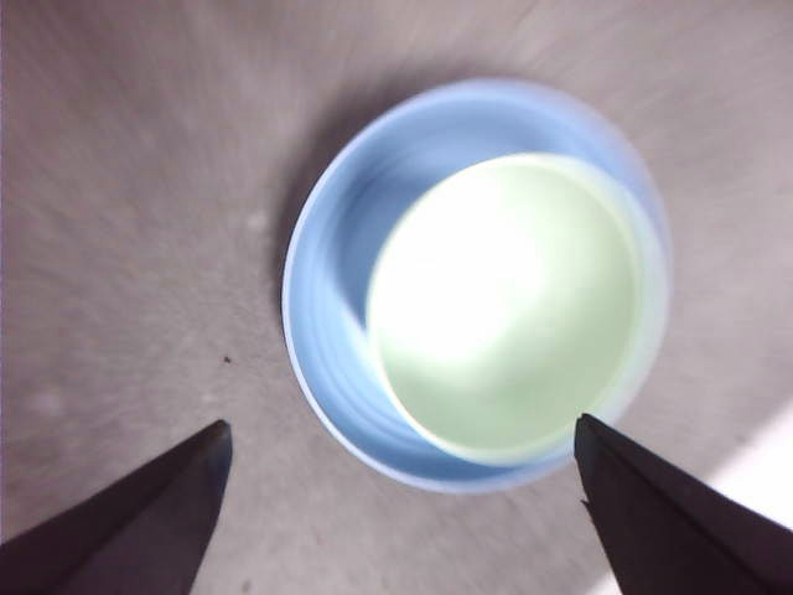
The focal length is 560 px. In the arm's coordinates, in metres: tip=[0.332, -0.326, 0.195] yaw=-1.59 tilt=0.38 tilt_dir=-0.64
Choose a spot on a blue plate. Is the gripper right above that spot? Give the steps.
Blue plate: pixel (452, 127)
Where the gripper would land: (334, 341)
Gap right in the picture ≈ 0.059 m
Gap up in the picture ≈ 0.107 m
Picture right, in the arm's axes = (cos(yaw), sin(yaw)) = (cos(-1.59), sin(-1.59)) = (-0.019, -1.000)
Picture up, in the arm's axes = (-sin(yaw), cos(yaw)) = (1.000, -0.019)
Move = gap right × picture right + gap up × picture up = 0.059 × (-0.019, -1.000) + 0.107 × (1.000, -0.019) = (0.106, -0.061) m
Target = tip + move = (0.332, -0.326) + (0.106, -0.061) = (0.438, -0.387) m
Distance to move = √(0.106² + (-0.061)²) = 0.122 m
Lined up (within 0.02 m)? 0.122 ≥ 0.02, so no
